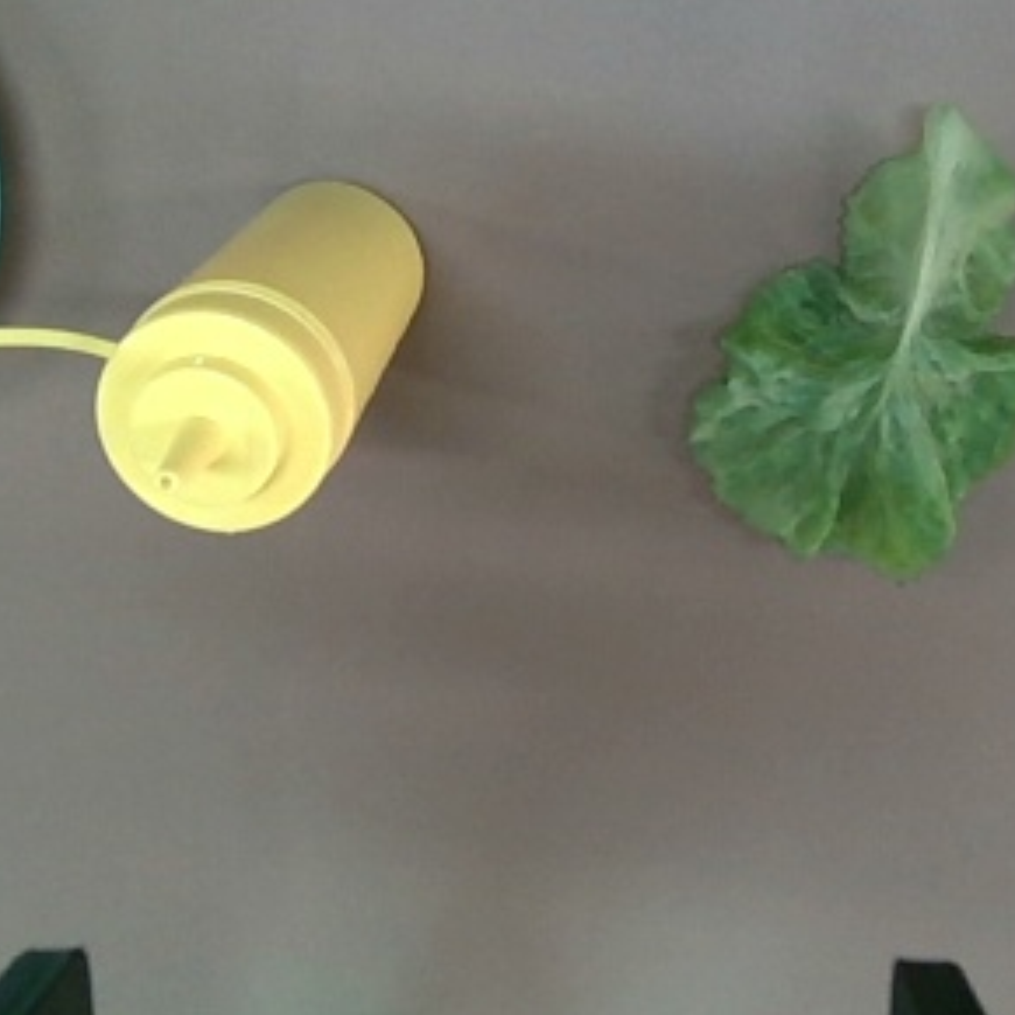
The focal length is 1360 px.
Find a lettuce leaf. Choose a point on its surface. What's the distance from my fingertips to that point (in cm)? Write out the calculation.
Where the fingertips would meet: pixel (504, 993), depth ≈ 16.4 cm
Lettuce leaf: pixel (876, 376), depth ≈ 48.4 cm
Forward = object depth - fingertip depth = 48.4 - 16.4 = 32.0 cm
Right of the fingertips ≈ 11.2 cm
Down from the fingertips ≈ -10.4 cm
Distance = √(forward² + right² + down²) = √(32.0² + 11.2² + (-10.4)²) = 35.5 cm
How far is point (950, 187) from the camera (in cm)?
44.7
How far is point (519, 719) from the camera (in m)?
0.571
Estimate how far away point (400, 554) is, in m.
0.543
